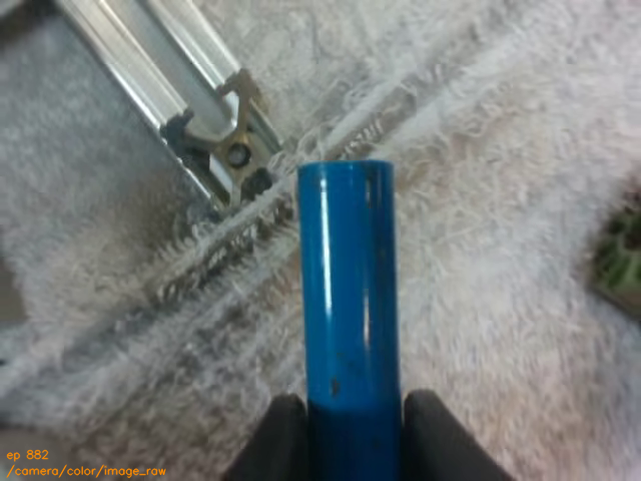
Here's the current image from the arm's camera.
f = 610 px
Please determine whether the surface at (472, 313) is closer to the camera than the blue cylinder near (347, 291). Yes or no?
No
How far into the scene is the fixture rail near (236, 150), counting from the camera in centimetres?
14.9
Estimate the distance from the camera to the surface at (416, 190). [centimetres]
16.5
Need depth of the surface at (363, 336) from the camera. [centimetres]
9.1
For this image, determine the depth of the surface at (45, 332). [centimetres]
15.2
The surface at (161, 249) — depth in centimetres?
15.6
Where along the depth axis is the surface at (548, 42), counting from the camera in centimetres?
17.1
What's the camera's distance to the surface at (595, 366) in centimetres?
16.6
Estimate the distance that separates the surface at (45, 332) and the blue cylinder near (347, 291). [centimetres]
9.6
